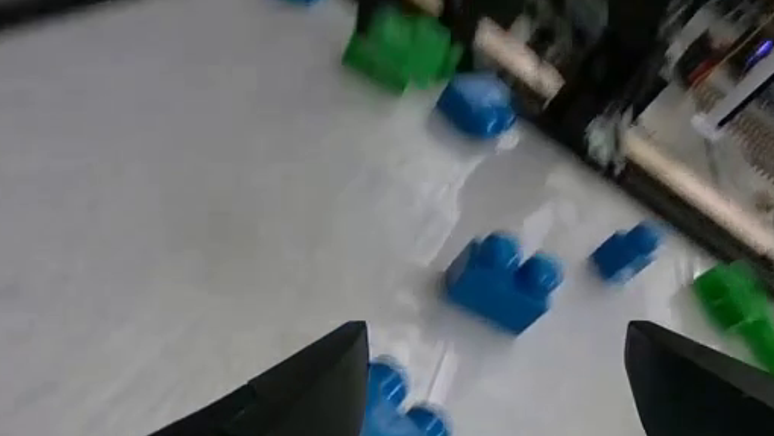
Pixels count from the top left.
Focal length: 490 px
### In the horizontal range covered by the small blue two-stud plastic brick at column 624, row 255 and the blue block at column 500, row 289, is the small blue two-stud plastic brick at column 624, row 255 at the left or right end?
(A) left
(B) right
B

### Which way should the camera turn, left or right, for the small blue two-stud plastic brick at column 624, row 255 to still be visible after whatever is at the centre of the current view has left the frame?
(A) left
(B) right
B

